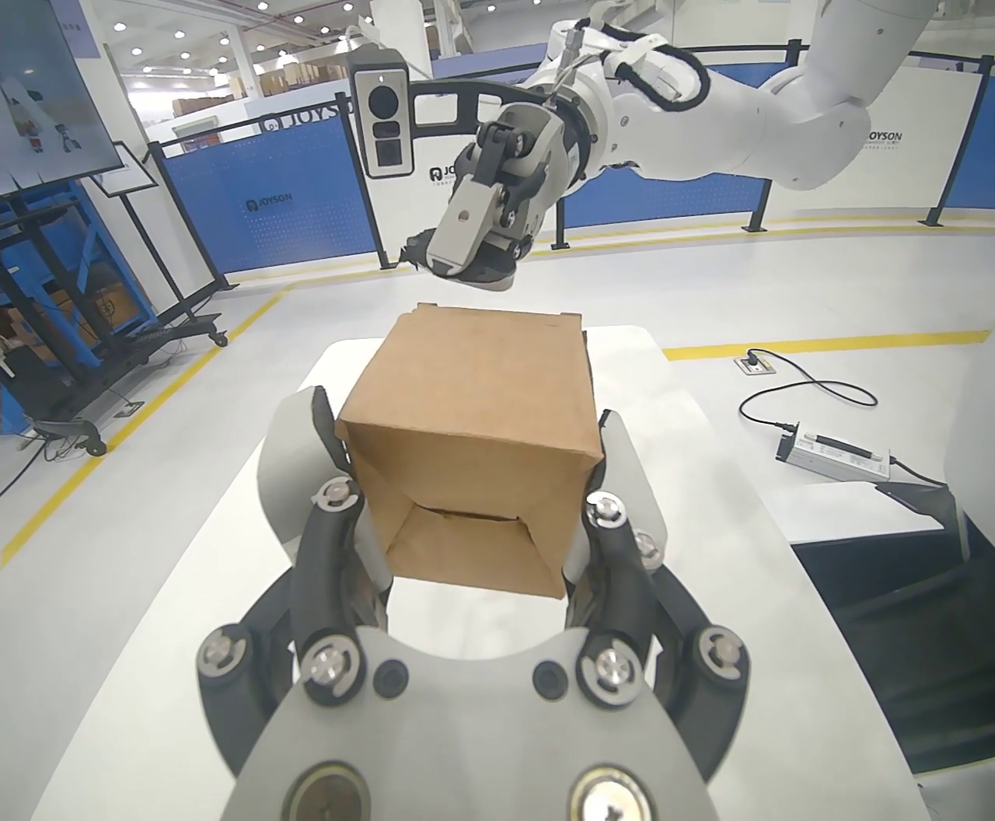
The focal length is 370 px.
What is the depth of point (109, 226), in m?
2.253
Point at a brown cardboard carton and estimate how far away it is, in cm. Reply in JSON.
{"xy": [475, 374], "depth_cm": 12.6}
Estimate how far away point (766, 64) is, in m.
2.080
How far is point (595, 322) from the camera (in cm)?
195.0
